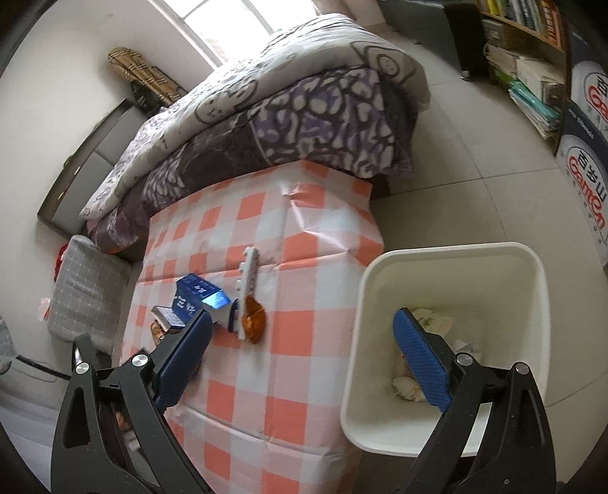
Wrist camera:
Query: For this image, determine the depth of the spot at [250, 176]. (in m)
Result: 0.478
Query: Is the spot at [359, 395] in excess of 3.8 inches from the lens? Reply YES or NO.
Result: YES
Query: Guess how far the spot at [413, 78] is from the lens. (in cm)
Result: 35.6
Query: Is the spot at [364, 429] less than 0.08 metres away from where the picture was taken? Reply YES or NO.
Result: NO
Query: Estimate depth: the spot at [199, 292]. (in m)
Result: 0.333
